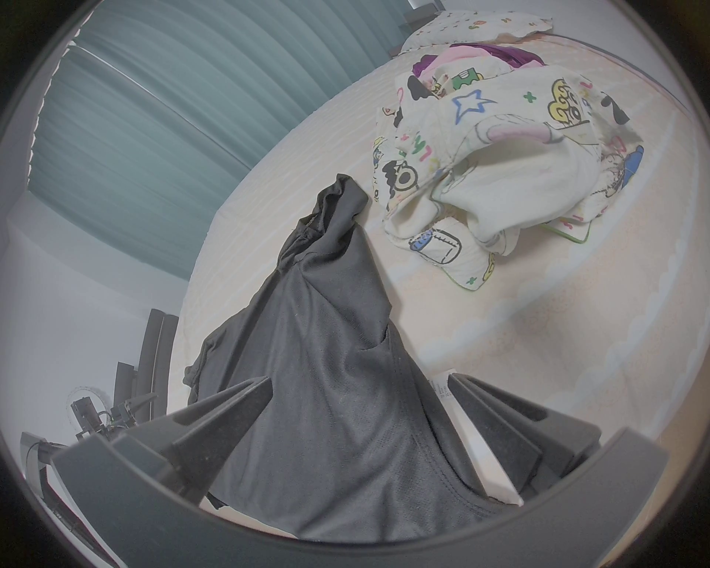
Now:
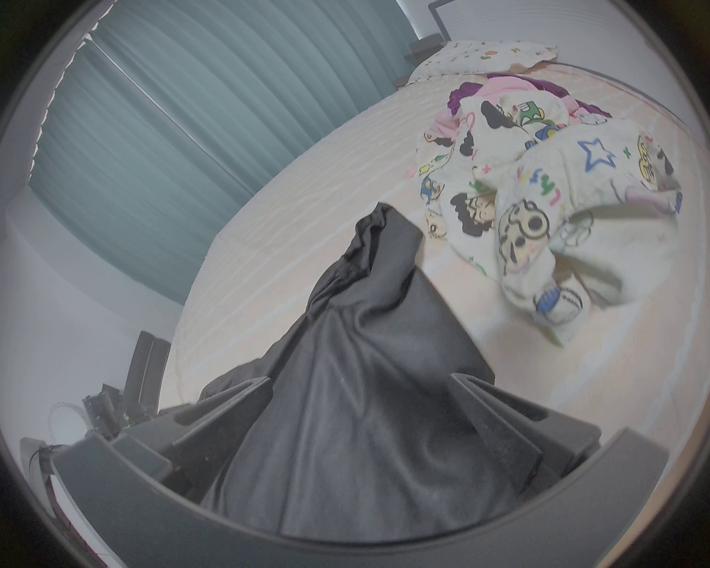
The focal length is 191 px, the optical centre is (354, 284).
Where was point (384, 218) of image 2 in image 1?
[342, 187]
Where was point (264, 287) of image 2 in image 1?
[252, 253]
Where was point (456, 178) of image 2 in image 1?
[391, 148]
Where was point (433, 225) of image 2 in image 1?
[376, 191]
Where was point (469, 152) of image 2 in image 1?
[398, 124]
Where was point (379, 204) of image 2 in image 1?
[338, 175]
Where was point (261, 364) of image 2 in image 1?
[245, 312]
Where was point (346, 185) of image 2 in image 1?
[323, 159]
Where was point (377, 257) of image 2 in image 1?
[331, 219]
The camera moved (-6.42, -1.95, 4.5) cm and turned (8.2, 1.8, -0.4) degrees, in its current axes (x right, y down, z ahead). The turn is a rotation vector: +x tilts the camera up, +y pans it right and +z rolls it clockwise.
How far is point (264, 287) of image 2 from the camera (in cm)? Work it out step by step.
Same point in image 1: (252, 253)
Lens distortion: too large to triangulate
Depth ≈ 33.8 cm
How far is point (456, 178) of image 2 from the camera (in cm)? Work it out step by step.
Same point in image 1: (391, 148)
Lens distortion: too large to triangulate
Depth ≈ 15.9 cm
